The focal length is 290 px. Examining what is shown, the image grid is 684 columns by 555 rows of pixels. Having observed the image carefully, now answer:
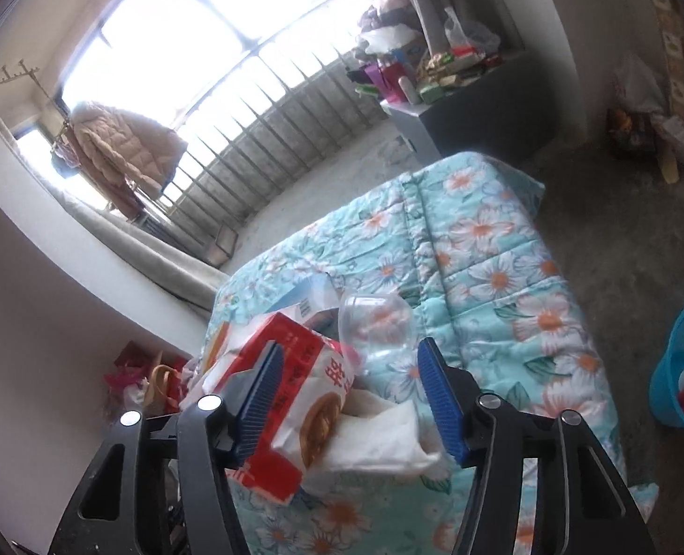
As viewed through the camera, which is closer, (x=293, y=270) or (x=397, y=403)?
(x=397, y=403)

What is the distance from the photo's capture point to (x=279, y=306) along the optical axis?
381 mm

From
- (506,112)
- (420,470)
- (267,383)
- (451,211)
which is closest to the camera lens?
(267,383)

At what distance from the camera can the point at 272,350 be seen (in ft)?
0.36

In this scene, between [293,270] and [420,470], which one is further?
[293,270]

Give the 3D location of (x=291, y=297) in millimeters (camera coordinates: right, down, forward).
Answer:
(-67, 26, 377)

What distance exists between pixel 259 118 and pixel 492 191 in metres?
2.06

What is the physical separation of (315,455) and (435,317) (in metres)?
0.17

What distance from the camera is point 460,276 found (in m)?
0.29

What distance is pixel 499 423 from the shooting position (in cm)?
6.0

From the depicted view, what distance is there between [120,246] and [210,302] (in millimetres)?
605

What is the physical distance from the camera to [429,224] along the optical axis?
0.35 m

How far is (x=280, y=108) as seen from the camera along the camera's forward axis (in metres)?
1.85

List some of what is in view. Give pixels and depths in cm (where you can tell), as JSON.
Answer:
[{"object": "white tissue", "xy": [383, 441], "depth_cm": 16.9}, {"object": "clear bottle", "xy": [373, 319]}, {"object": "bed", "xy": [509, 258], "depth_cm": 26.0}]

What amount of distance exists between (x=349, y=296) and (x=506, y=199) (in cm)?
23.0

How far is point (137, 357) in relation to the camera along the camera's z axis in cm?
117.0

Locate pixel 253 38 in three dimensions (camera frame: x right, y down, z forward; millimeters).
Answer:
(-688, -1778, 1527)

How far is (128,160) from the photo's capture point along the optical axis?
53.67 inches
